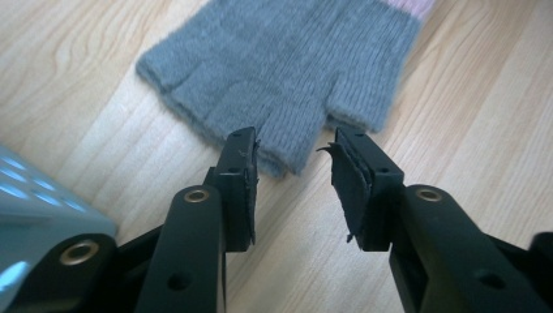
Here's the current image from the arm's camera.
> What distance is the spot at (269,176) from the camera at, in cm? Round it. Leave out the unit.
14
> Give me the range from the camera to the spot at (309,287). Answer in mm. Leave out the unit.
127
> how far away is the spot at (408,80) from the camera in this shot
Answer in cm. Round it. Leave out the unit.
16
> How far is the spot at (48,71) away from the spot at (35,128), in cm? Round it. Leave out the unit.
3
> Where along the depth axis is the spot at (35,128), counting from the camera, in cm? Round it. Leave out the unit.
14
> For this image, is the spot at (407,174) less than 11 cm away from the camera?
no
